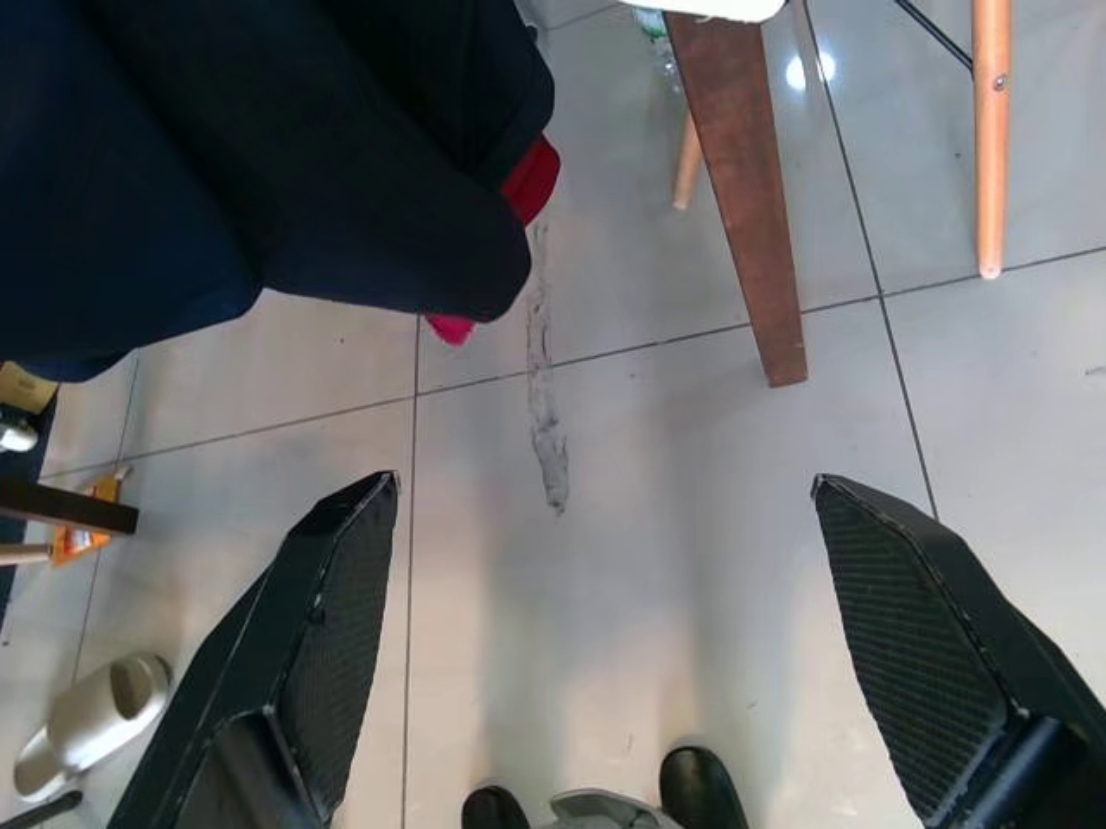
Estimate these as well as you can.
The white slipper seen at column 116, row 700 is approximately ten centimetres in width.
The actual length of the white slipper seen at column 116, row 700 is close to twenty-five centimetres.
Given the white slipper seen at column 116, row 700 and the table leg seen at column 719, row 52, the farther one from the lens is the white slipper.
